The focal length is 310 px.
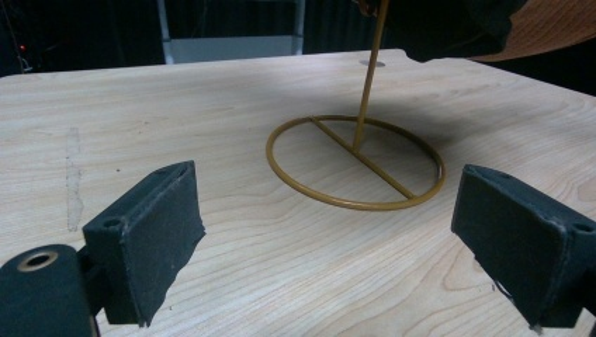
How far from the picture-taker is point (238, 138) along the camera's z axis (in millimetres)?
296

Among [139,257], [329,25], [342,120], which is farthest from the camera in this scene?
[329,25]

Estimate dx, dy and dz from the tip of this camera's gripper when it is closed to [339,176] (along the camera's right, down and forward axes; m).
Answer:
(0.025, -0.001, 0.141)

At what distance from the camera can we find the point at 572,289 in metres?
0.064

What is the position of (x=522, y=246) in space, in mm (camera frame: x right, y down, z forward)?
(53, 18, 71)

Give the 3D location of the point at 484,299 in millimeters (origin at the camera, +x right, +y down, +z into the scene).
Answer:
(101, 71, 164)

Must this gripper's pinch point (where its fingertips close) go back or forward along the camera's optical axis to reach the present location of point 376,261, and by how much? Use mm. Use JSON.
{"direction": "forward", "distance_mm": 67}

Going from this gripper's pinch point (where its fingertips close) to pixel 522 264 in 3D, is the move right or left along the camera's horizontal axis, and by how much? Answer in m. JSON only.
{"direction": "right", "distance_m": 0.043}

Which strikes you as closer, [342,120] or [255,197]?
[255,197]

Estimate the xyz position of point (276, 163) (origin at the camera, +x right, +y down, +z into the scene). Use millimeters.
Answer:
(-18, -4, 257)

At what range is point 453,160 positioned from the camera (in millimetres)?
289

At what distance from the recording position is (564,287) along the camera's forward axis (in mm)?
64

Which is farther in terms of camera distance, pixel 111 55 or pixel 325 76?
pixel 111 55

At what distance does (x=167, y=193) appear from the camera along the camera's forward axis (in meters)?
0.076

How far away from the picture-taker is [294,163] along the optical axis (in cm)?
26.4

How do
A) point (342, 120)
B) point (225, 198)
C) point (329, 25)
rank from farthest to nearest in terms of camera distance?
1. point (329, 25)
2. point (342, 120)
3. point (225, 198)

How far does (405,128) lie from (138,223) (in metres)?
0.323

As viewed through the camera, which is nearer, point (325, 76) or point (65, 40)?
point (325, 76)

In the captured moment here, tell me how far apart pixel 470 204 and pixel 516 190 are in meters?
0.014

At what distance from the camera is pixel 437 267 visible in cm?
18.1

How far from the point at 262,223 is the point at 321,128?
0.513 ft

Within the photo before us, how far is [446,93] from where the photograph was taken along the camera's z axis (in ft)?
1.502

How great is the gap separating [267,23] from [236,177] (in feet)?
6.391

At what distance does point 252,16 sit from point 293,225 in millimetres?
1969

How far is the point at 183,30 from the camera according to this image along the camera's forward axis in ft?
5.698

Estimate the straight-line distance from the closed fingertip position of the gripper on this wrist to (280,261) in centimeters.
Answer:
8.0

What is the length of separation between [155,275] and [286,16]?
2.129 m
